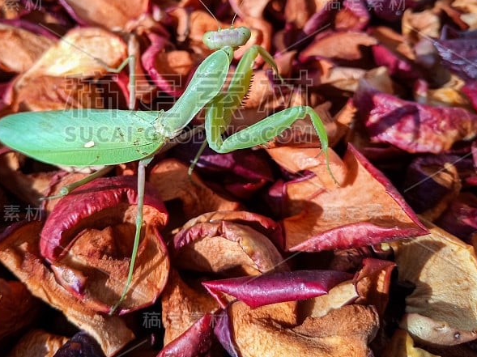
<question>Tell me how far into the scene the dried apple slice near (303, 336) sits, measured from the camera. A rough figure will do. Say it as you would aloud.</question>
<answer>eleven centimetres</answer>
<question>Find the real distance, not the image one, between the curled dried peel near (345, 210) and the dried apple slice near (303, 336). A rough figure will do. Say it as you would aloud.</question>
<answer>four centimetres</answer>
<question>Quick one: depth of the curled dried peel near (345, 210)? A rough figure will do. Say it as you would aloud.</question>
<answer>thirteen centimetres</answer>
